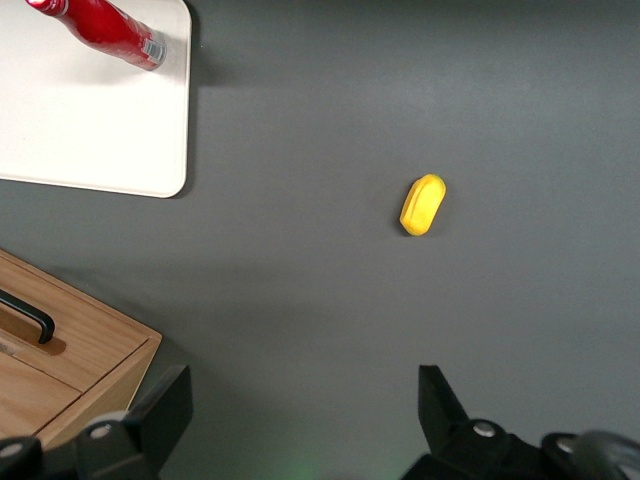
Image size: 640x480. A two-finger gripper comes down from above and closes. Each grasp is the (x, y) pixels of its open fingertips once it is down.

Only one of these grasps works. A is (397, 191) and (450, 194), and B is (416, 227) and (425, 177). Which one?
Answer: A

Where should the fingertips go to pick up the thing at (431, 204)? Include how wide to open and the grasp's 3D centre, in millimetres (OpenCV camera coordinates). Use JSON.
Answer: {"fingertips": [[400, 195], [438, 211]], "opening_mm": 56, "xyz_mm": [127, -50, 515]}

